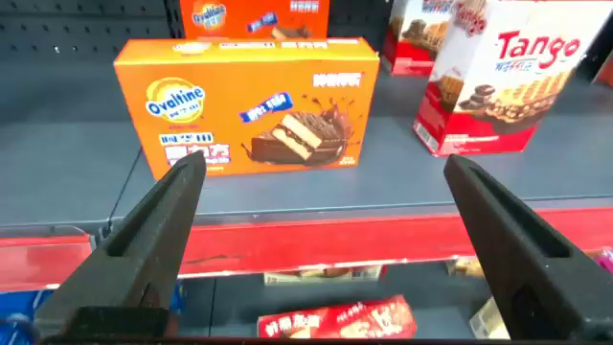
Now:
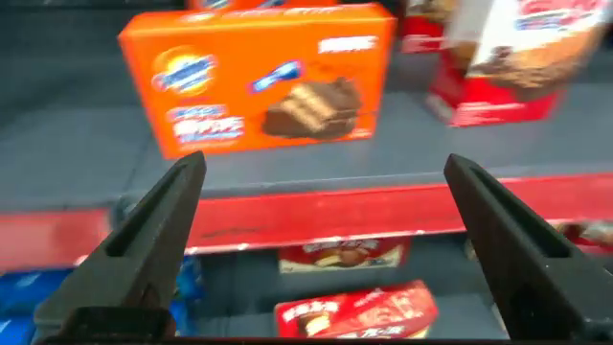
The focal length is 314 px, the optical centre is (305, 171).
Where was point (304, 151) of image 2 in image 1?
[291, 178]
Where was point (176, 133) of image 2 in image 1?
[165, 158]
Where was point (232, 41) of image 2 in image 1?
[224, 73]
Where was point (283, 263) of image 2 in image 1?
[267, 275]
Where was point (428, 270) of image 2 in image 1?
[408, 286]
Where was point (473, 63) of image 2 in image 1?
[457, 99]
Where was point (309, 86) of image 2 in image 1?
[299, 117]
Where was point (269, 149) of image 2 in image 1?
[258, 175]
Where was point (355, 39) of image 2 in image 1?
[344, 76]
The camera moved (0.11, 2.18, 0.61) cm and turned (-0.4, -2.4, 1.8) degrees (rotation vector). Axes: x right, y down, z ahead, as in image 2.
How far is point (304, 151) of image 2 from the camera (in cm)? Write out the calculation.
Same point in image 1: (291, 178)
Lens distortion: small
With the camera's turn undone = (291, 178) rotated by (0.4, 2.4, -1.8) degrees = (304, 176)
Shift in y = 176 − 151 = 25 px
Pixels from centre = 176 − 171 = 5 px
Depth = (focal length × move down − pixels from centre × move ahead) ÷ shift = (314 × 2.18 − 5 × 0.61) ÷ 25 = (684.52 − 3.05) ÷ 25 = 681.47 ÷ 25 = 27.3 cm
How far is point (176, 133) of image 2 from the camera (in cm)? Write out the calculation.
Same point in image 1: (165, 158)
Lens distortion: small
With the camera's turn undone = (165, 158) rotated by (0.4, 2.4, -1.8) degrees = (180, 160)
Shift in y = 160 − 133 = 27 px
Pixels from centre = 160 − 171 = -11 px
Depth = (focal length × move down − pixels from centre × move ahead) ÷ shift = (314 × 2.18 − (-11) × 0.61) ÷ 27 = (684.52 − (-6.71)) ÷ 27 = 691.23 ÷ 27 = 25.6 cm
